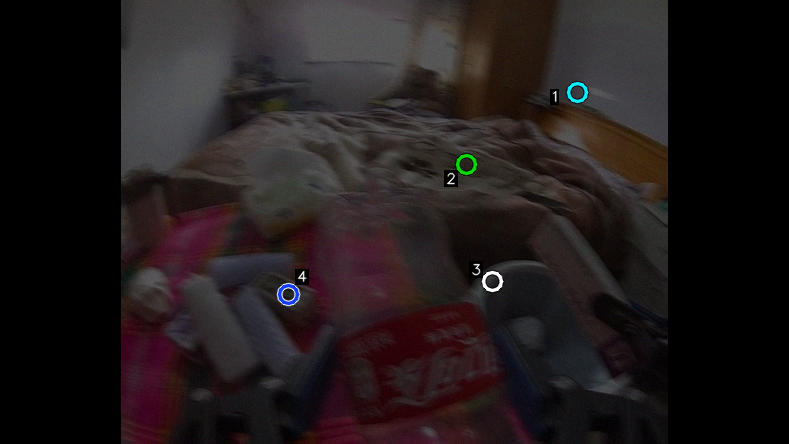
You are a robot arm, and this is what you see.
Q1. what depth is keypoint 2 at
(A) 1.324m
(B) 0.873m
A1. (B)

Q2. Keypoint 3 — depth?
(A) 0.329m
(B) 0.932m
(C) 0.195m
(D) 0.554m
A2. (A)

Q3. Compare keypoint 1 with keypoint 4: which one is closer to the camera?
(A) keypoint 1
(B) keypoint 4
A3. (B)

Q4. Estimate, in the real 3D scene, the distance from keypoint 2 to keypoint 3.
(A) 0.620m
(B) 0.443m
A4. (A)

